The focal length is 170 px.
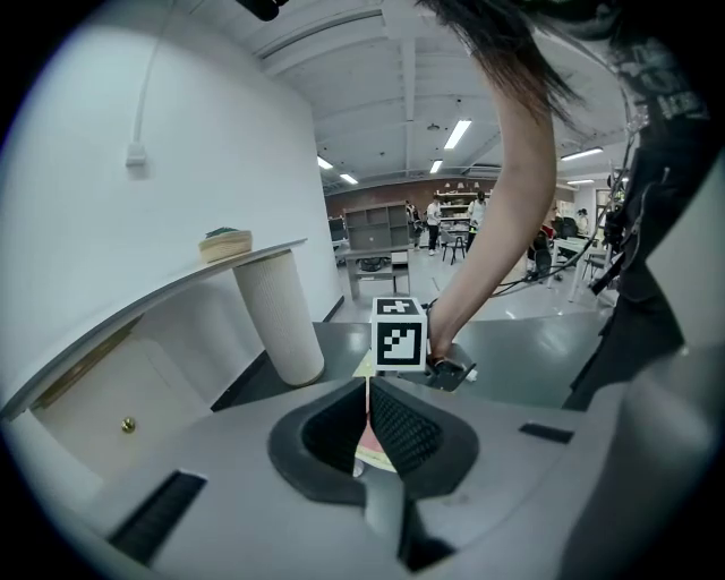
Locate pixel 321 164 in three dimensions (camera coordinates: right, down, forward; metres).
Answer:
(-0.871, -2.657, 3.019)

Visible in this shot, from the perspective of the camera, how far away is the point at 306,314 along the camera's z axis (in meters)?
0.87

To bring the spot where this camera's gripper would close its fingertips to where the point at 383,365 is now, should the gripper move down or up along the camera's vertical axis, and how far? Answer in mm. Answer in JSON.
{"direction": "down", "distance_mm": 32}

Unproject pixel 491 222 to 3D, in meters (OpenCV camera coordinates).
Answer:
(0.153, -0.084, 0.168)

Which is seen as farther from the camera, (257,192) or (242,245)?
(257,192)

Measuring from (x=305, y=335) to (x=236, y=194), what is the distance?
1035 millimetres

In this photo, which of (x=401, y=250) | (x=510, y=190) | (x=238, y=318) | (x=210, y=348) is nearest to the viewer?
(x=510, y=190)

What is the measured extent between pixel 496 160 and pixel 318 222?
18.072 ft

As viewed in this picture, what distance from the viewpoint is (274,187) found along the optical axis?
4.063 feet

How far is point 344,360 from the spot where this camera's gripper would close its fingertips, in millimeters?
1027

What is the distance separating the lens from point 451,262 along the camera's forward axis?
3569 millimetres

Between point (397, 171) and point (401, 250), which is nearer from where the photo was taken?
point (401, 250)

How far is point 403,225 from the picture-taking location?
2248mm

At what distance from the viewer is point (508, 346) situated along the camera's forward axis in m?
0.90

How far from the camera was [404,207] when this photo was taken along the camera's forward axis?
2.14 metres

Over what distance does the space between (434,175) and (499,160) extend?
203.1 centimetres

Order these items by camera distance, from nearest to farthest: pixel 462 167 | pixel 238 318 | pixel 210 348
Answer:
pixel 210 348
pixel 238 318
pixel 462 167

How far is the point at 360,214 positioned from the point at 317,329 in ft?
5.76

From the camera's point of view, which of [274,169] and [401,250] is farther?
[401,250]

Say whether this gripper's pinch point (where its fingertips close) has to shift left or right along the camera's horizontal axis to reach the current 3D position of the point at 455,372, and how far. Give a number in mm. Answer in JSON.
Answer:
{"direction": "right", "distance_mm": 123}

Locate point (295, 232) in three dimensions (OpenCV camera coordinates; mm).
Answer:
(-653, -573, 1530)

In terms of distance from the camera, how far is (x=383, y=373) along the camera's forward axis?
0.822 feet

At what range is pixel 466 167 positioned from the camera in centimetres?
400.4

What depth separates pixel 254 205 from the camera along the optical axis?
1050 millimetres

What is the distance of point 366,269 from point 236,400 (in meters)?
3.49

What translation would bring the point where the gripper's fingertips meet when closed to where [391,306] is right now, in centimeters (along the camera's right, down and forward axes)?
(2.8, -3.5, 10.7)

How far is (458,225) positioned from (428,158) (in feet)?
7.30
